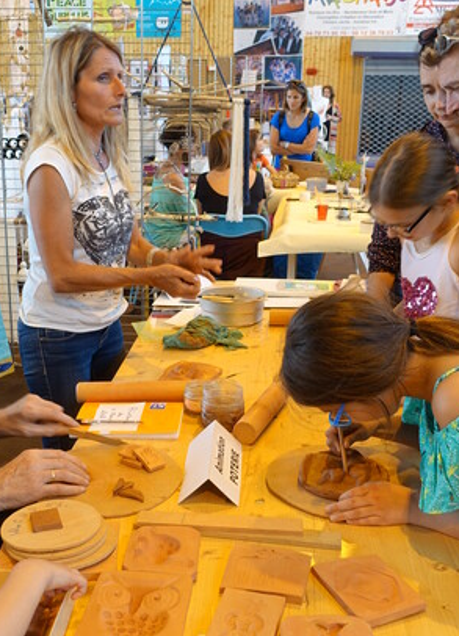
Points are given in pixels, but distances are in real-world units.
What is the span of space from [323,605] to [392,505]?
12.1 inches

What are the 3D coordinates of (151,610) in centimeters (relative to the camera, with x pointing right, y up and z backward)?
(-12, -44, -108)

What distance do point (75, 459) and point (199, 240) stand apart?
10.2 feet

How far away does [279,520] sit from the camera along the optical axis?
1319mm

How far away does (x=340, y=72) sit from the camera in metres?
11.0

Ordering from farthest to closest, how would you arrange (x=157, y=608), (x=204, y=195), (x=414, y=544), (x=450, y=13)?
1. (x=204, y=195)
2. (x=450, y=13)
3. (x=414, y=544)
4. (x=157, y=608)

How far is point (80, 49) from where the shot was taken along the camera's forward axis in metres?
2.20

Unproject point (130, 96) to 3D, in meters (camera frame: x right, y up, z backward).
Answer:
(-0.51, 1.14, -3.71)

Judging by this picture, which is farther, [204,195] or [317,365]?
[204,195]

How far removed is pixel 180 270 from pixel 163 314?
20.0 inches

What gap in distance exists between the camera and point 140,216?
4600 millimetres

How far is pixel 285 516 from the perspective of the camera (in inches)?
54.2

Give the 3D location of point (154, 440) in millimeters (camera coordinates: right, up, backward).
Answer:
(-177, -289, -1680)

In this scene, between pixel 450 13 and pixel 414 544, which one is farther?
pixel 450 13

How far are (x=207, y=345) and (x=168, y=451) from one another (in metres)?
0.76

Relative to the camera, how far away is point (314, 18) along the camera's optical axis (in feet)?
34.3

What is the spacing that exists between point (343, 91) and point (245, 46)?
1.69 meters

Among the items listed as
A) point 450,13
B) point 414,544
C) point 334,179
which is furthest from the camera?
point 334,179

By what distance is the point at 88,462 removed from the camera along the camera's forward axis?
5.01 ft

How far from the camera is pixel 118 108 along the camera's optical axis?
232 cm

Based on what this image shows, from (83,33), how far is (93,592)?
5.72ft

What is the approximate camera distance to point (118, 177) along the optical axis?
2.40 metres
